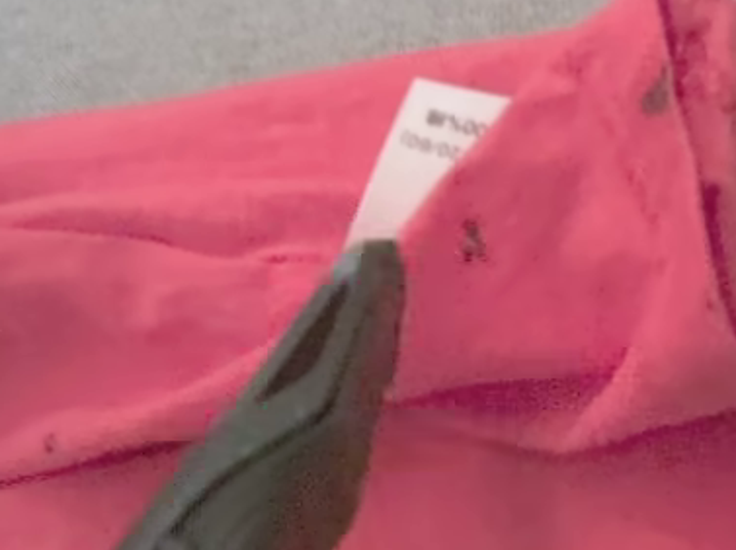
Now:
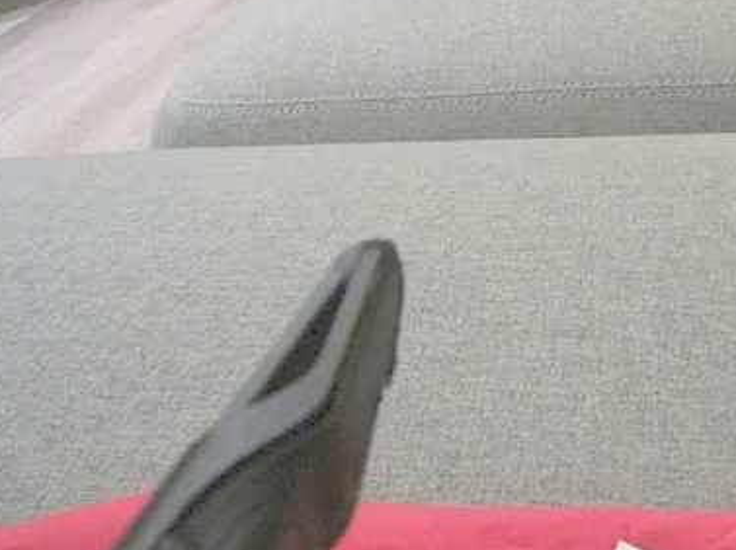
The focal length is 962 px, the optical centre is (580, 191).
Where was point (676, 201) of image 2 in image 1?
out of view
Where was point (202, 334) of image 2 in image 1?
out of view
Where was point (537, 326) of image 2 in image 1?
out of view
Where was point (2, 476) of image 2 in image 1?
out of view
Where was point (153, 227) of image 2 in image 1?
out of view
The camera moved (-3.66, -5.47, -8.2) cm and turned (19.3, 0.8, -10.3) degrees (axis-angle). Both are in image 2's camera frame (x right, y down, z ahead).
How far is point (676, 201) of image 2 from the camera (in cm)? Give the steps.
Match in image 1: out of view, so can't triangulate
Depth by eye ≈ 41.8 cm
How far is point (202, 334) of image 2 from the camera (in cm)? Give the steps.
Match in image 1: out of view, so can't triangulate
Depth by eye ≈ 36.1 cm
